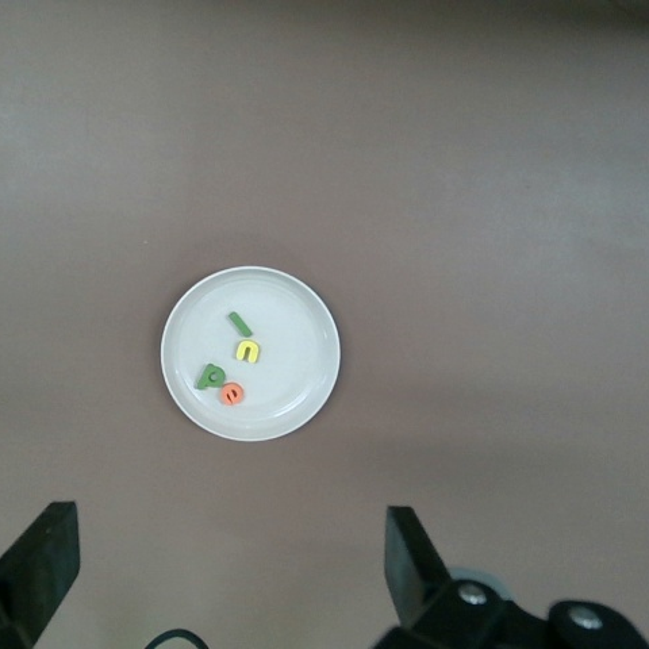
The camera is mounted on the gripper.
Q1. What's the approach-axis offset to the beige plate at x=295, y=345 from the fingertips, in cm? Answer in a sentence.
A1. Projected onto the approach axis, the distance from the fingertips to the beige plate at x=295, y=345 comes to 43.8 cm.

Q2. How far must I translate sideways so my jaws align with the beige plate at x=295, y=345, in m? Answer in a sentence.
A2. The lateral shift required before the jaws line up with the beige plate at x=295, y=345 is 0.043 m to the right.

